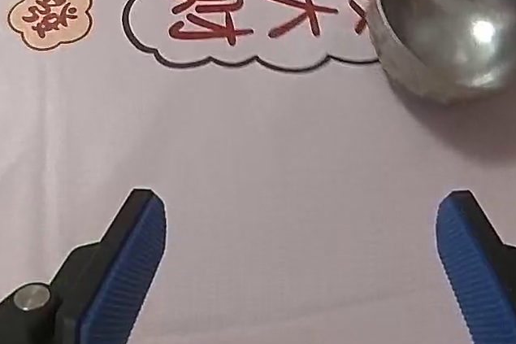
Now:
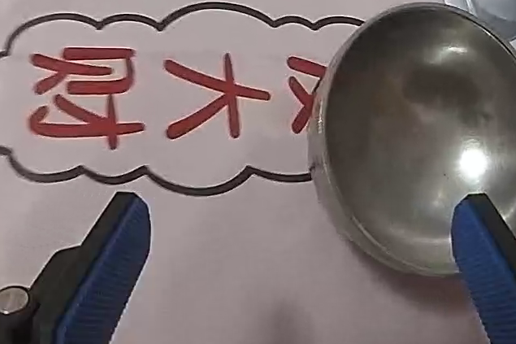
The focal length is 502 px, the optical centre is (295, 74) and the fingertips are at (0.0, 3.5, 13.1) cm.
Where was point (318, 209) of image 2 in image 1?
[382, 80]
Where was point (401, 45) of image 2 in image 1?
out of view
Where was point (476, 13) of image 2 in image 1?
out of view
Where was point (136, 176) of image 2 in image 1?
[250, 61]
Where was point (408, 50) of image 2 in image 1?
out of view
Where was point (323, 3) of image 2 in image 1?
out of view
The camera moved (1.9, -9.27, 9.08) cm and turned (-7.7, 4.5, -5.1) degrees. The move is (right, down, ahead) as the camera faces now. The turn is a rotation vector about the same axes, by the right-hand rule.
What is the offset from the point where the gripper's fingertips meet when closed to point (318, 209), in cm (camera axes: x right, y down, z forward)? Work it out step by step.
Same point in image 1: (382, 80)
Lens distortion: small
Without the rotation = (382, 80) rotated by (7.7, -4.5, 5.1) degrees = (344, 19)
Shift in y = 19 − 209 = -190 px
Pixels from centre = 19 − 74 = -55 px
Depth = (focal length × move down − pixels from centre × move ahead) ÷ shift = (502 × (-9.27) − (-55) × 9.08) ÷ (-190) = (-4653.54 − (-499.4)) ÷ (-190) = -4154.14 ÷ (-190) = 21.9 cm
Right of the camera = (x − centre x) × depth ÷ focal length = (318 − 295) × 21.9 ÷ 502 = 1.0 cm
Down from the camera = (y − centre y) × depth ÷ focal length = (209 − 74) × 21.9 ÷ 502 = 5.9 cm
From the fingertips = (right, down, depth) − fingertips = (1.0, 5.9, 21.9) − (0.0, 3.5, 13.1) = (1.0, 2.4, 8.8) cm
Between the fingers? no
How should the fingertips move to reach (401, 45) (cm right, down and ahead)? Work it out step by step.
Same point in image 1: out of view, so can't triangulate
Depth ≈ 19.8 cm
Right of the camera = (x − centre x) × depth ÷ focal length = (401 − 295) × 19.8 ÷ 502 = 4.2 cm
Down from the camera = (y − centre y) × depth ÷ focal length = (45 − 74) × 19.8 ÷ 502 = -1.1 cm
From the fingertips = (right, down, depth) − fingertips = (4.2, -1.1, 19.8) − (0.0, 3.5, 13.1) = (4.2, -4.6, 6.7) cm
Between the fingers? no
